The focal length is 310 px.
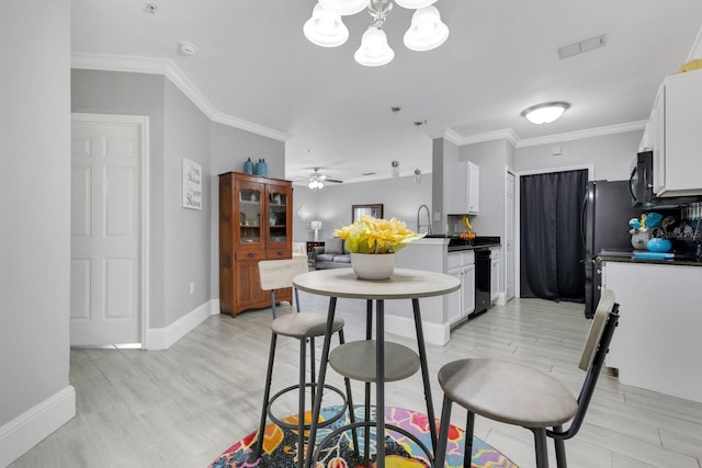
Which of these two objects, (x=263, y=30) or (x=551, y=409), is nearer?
(x=551, y=409)

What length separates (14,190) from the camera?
1505 mm

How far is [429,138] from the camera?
5012mm

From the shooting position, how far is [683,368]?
2.01 meters

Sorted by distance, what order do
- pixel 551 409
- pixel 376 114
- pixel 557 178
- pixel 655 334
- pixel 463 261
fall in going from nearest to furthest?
1. pixel 551 409
2. pixel 655 334
3. pixel 463 261
4. pixel 376 114
5. pixel 557 178

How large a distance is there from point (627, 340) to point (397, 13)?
278 centimetres

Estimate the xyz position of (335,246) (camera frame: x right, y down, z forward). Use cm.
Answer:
(-45, 34, 887)

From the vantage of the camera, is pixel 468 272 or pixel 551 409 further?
pixel 468 272

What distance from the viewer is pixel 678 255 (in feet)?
8.14

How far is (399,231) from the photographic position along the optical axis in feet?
4.25

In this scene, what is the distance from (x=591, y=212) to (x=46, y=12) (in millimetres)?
5158

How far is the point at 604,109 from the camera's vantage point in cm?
371

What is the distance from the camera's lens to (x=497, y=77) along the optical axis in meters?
3.00

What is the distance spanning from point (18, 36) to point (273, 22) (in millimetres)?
1389

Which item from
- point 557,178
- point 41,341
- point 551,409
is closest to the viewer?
point 551,409

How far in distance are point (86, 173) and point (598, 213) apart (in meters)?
5.42

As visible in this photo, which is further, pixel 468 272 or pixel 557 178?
pixel 557 178

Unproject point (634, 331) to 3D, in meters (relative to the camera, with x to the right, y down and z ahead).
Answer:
(1.95, 0.67, 2.17)

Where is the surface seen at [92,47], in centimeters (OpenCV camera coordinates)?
(-207, -150, 253)

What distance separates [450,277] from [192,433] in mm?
1562

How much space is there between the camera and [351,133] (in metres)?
4.84

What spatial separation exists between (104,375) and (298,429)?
6.15 ft

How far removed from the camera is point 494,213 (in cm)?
470
